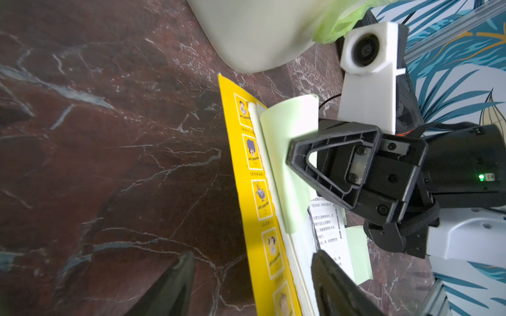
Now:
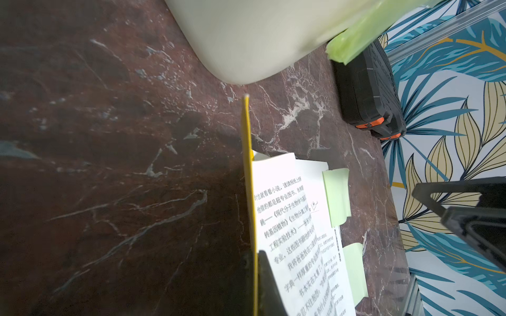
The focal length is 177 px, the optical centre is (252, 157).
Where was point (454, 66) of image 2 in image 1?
[476, 60]
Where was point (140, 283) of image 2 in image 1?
[172, 202]
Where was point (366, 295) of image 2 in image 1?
[372, 276]
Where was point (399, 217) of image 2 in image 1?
hidden
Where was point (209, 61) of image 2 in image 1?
[224, 54]
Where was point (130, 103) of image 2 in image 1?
[168, 81]
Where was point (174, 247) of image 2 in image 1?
[195, 185]
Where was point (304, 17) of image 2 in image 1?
[291, 11]
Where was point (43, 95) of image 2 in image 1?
[118, 71]
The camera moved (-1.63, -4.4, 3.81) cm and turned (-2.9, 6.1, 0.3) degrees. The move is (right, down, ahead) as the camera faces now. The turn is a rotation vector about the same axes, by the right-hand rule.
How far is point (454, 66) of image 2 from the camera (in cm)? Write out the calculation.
In image 1: (476, 60)
Lens distortion: small, but non-square pixels can throw off triangulation
Depth by eye ≈ 56.9 cm
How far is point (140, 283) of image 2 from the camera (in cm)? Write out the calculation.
In image 1: (172, 202)
Lens distortion: small, but non-square pixels can throw off triangulation
Depth by eye ≈ 11.0 cm
